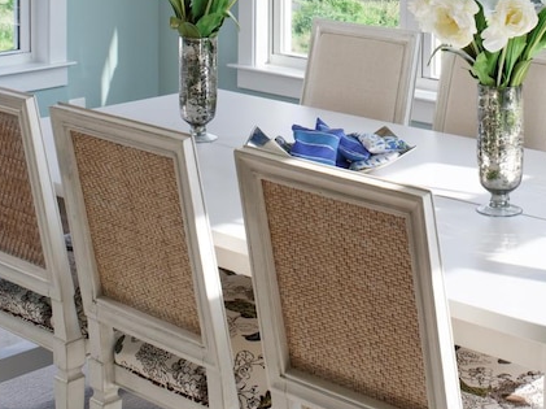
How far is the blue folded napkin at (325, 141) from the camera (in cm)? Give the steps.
Endpoints: (292, 134), (368, 152)
Physical size: about 19.2 cm
Apparent size = sqrt((368 - 292)^2 + (152 - 134)^2) = 78 px
Focal length: about 1230 px
Distance from the camera = focal length * physical size / apparent size = 1230 * 19.2 / 78 = 302.8 cm
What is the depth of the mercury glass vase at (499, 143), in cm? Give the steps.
Endpoints: (499, 87), (499, 217)
Physical size: about 28.4 cm
Apparent size = 217 - 87 = 130 px
Distance from the camera = focal length * physical size / apparent size = 1230 * 28.4 / 130 = 268.7 cm
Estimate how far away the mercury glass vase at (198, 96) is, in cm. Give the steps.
Endpoints: (198, 38), (198, 142)
Physical size: about 28.5 cm
Apparent size = 142 - 38 = 104 px
Distance from the camera = focal length * physical size / apparent size = 1230 * 28.5 / 104 = 337.1 cm
